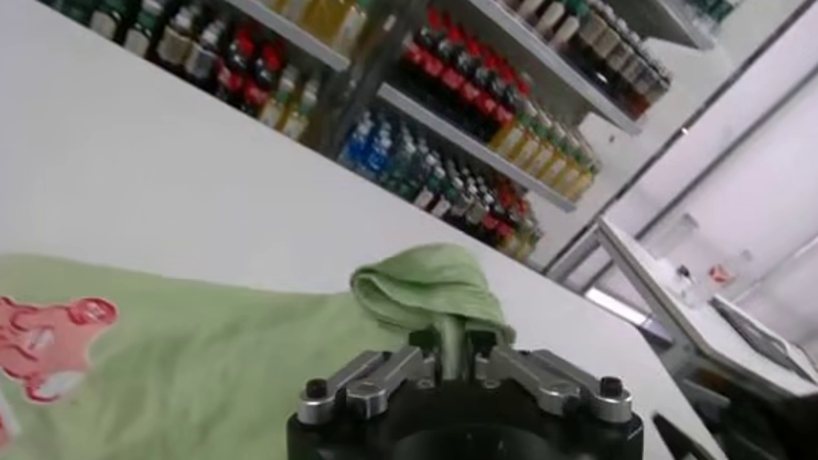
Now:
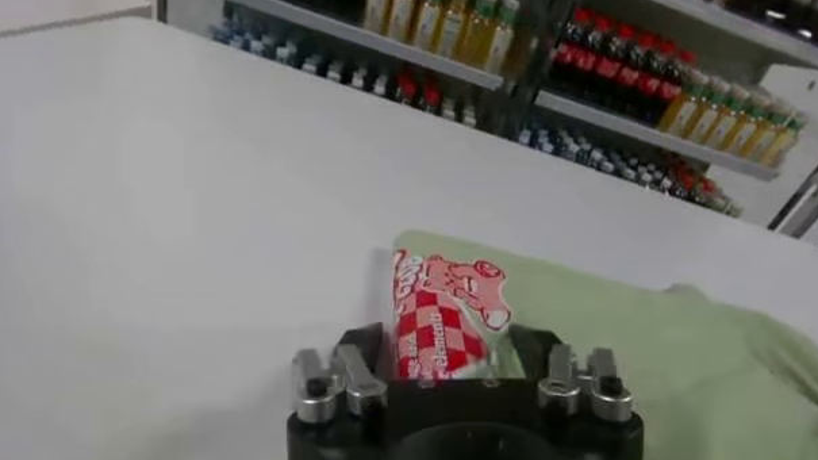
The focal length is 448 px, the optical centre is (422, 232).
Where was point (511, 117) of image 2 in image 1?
[356, 102]
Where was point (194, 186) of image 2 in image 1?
out of view
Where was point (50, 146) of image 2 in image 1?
out of view
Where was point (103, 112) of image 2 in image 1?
out of view
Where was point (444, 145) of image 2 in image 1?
[192, 138]
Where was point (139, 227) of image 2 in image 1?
out of view
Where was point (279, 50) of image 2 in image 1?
out of view
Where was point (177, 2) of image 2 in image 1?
out of view
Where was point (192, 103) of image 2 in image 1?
out of view
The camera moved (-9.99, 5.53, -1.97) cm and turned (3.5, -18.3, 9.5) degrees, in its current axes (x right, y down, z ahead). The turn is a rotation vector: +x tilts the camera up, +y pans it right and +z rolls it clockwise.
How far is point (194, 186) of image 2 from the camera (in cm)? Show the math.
Same point in image 1: out of view, so can't triangulate
Depth by eye ~ 28.0 cm
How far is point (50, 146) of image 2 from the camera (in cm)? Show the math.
Same point in image 1: out of view, so can't triangulate
Depth by eye ~ 26.9 cm
